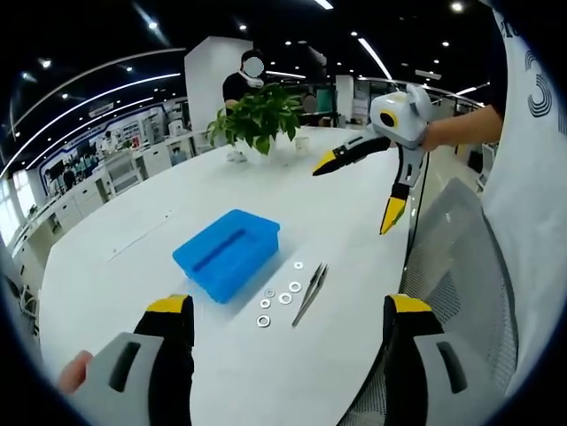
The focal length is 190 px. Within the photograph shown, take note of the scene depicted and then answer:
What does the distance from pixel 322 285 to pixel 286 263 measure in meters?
0.08

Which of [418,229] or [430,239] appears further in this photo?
[418,229]

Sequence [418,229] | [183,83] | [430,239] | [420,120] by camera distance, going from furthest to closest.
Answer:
[183,83] > [418,229] > [430,239] > [420,120]

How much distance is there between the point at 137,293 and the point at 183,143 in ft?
13.19

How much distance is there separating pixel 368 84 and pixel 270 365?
7.09 m

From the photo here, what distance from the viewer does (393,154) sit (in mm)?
876

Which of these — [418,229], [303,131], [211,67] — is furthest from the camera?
[211,67]

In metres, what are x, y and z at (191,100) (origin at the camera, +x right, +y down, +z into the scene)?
(-1.898, -2.273, 2.867)

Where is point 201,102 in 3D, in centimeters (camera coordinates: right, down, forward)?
(-163.1, -214.3, 283.2)

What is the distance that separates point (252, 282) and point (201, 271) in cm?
10.2

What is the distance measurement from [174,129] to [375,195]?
138.00 inches

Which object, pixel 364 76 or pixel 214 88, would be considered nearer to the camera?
pixel 214 88

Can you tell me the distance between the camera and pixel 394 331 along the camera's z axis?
0.06m

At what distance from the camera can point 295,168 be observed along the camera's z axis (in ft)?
2.34

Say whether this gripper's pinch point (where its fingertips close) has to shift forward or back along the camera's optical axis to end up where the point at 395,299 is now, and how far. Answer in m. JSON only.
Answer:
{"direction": "back", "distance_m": 0.027}

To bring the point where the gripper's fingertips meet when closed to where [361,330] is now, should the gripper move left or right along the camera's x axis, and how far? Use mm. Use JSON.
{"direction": "right", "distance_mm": 97}

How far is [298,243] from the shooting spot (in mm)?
361

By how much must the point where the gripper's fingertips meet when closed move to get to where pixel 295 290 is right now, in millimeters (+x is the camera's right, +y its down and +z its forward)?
(9, 57, 155)

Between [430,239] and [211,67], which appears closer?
[430,239]

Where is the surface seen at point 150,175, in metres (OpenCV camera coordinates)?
(-1.914, -0.555, 2.064)

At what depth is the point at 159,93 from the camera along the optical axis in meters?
3.27

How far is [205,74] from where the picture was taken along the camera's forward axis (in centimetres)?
256.4

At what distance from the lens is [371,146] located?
0.823 feet

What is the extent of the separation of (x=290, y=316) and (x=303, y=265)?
0.321 ft

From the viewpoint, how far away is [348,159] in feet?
0.90

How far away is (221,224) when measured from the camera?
0.36m

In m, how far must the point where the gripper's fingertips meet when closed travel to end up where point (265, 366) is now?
0.14
